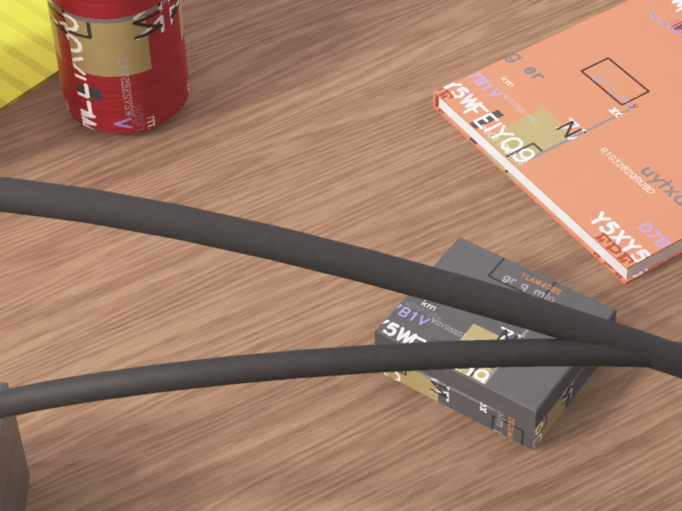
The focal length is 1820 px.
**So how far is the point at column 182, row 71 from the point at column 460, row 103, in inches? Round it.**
About 6 inches

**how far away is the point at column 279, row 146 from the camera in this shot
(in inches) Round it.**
About 37 inches

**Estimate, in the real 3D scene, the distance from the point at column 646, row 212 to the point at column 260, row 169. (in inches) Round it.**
About 8 inches

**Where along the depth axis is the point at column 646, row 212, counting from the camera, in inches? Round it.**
About 35 inches

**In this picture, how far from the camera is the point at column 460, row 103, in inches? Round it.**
About 37 inches

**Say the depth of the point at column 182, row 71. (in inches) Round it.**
About 37 inches

